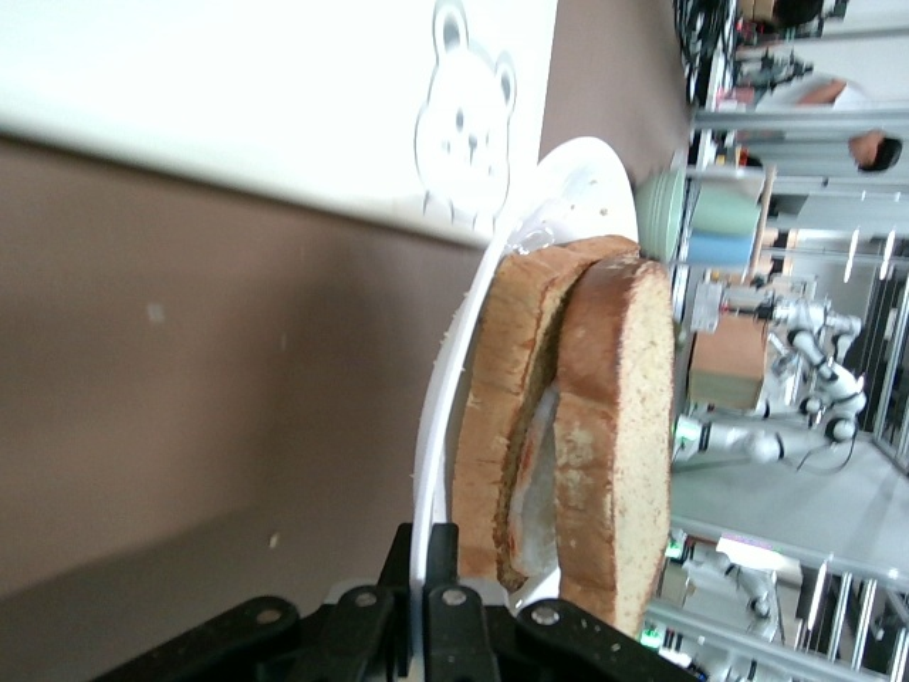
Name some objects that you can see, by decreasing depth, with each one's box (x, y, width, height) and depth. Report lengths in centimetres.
1. green bowl: [635, 169, 51, 92]; 69.6 cm
2. white bear placemat: [0, 0, 557, 243]; 25.0 cm
3. bread slice: [452, 236, 186, 354]; 15.8 cm
4. bread slice: [554, 260, 121, 377]; 15.5 cm

